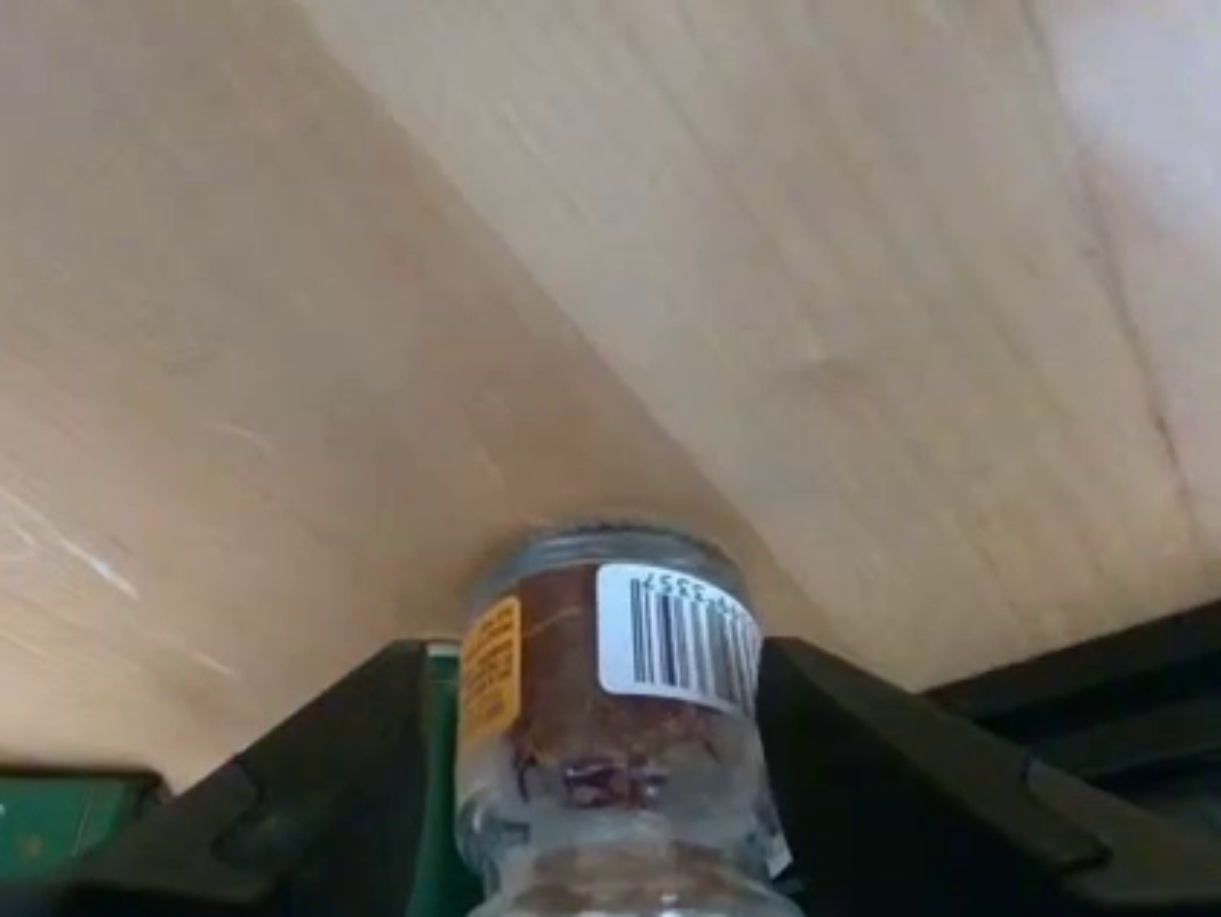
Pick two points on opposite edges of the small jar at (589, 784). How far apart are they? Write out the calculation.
True span ≈ 3.4 cm
Opposite edges: (458, 787), (762, 782)
Apparent span = √((762 − 458)² + (787 − 782)²) = 304 px
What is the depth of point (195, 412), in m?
0.111
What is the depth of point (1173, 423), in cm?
10.9
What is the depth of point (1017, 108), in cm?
8.2
